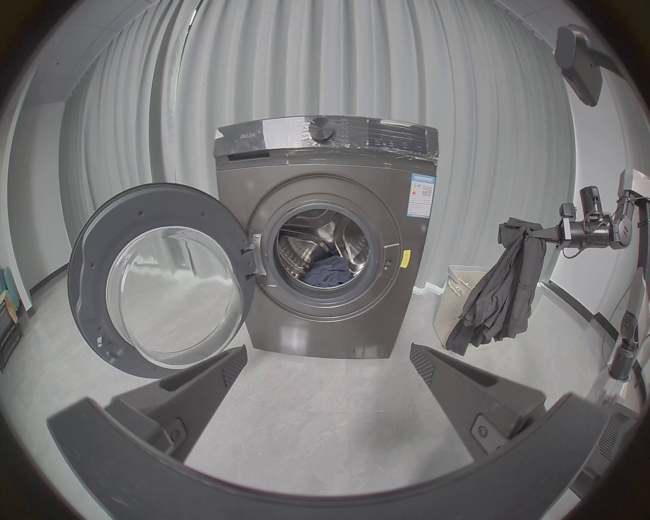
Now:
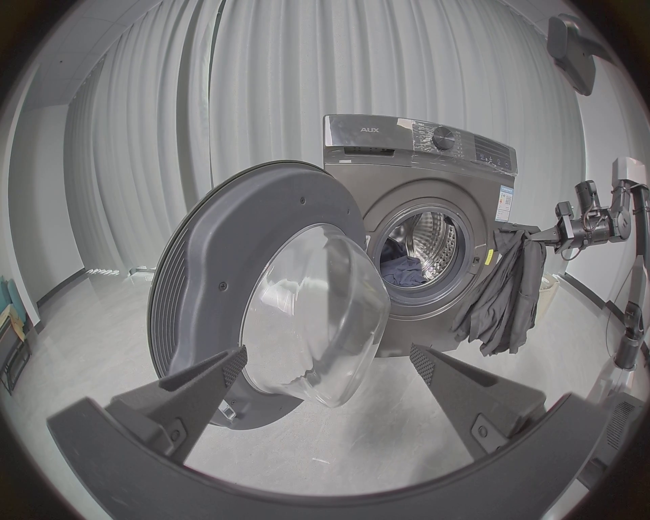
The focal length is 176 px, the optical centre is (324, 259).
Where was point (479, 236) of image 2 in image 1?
[387, 234]
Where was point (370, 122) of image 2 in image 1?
[249, 128]
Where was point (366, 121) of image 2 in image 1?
[246, 127]
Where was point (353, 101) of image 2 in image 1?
[297, 103]
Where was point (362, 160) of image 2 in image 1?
[243, 165]
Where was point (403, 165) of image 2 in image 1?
[280, 163]
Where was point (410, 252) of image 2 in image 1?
[342, 252]
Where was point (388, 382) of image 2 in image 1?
[303, 381]
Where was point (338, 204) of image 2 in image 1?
[185, 210]
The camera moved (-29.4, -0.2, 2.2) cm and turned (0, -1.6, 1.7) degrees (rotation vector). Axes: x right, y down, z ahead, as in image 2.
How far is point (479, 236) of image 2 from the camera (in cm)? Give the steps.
Same point in image 1: (387, 234)
Lens distortion: too large to triangulate
Depth by eye ≈ 43.2 cm
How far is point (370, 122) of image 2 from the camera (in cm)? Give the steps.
Same point in image 1: (249, 128)
Lens distortion: too large to triangulate
Depth by eye ≈ 34.2 cm
